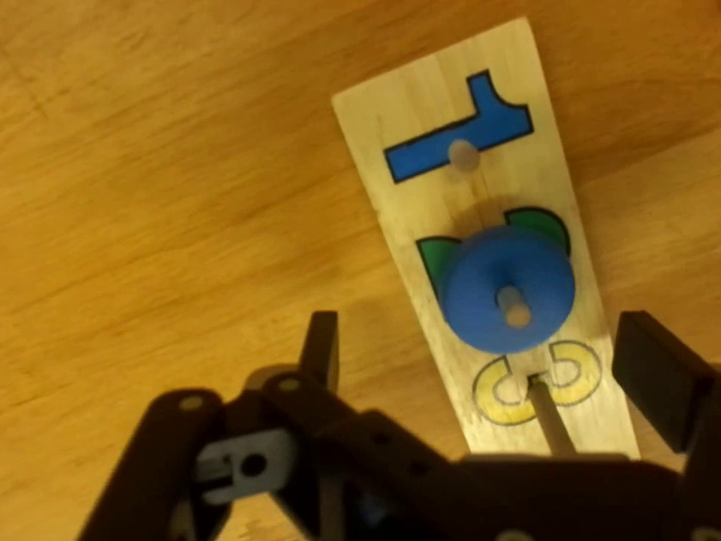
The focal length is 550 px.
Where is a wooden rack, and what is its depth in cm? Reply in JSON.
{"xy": [427, 90], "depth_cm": 15.4}
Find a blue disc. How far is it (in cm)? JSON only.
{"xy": [475, 289], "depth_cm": 16.2}
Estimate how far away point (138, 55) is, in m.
0.15
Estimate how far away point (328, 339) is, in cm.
13.9
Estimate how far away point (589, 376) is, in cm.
18.8
